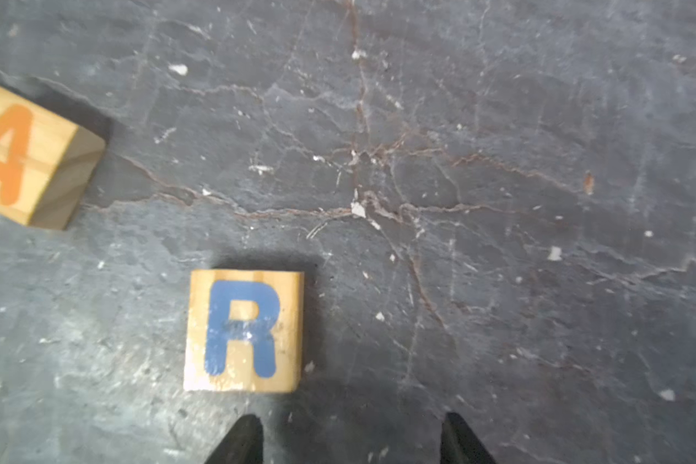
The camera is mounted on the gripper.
What would you say the width of the block at 246,307 is? Report lengths in cm. Reply in plain English.
Answer:
My estimate is 3 centimeters.
Tell me the distance from the viewpoint to the block at 246,307. Report lengths in cm. Reply in plain English.
Answer:
I'd estimate 10 centimeters.
